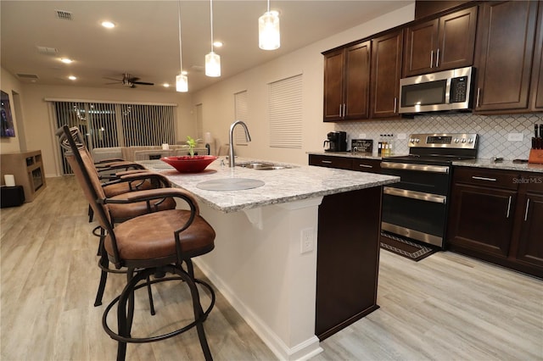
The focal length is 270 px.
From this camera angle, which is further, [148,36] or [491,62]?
[148,36]

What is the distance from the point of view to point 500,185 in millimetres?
2299

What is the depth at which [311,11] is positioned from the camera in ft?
11.1

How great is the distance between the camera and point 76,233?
332cm

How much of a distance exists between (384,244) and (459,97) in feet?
5.37

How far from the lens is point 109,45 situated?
4512 mm

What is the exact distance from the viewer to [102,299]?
1.94m

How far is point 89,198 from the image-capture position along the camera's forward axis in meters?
1.15

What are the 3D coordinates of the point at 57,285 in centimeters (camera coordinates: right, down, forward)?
(-169, 83, 216)

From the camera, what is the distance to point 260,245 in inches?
60.2

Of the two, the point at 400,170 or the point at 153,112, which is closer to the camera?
the point at 400,170

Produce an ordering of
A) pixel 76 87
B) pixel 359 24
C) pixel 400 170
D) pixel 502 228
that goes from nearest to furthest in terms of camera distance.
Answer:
pixel 502 228, pixel 400 170, pixel 359 24, pixel 76 87

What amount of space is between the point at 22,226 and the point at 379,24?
535 centimetres

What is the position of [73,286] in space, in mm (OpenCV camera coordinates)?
(-1545, 830, 2133)

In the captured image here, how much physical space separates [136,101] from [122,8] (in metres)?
6.28

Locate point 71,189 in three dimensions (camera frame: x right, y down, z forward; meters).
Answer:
(-4.46, 0.20, 6.11)

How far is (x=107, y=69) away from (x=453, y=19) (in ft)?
21.3

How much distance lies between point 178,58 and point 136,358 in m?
5.30

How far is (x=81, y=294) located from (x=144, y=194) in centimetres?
149

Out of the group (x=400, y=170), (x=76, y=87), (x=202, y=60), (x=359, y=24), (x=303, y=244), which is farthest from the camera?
(x=76, y=87)

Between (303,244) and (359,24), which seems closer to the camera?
(303,244)

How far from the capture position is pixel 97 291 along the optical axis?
1.89 meters

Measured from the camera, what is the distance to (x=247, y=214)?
1502 millimetres
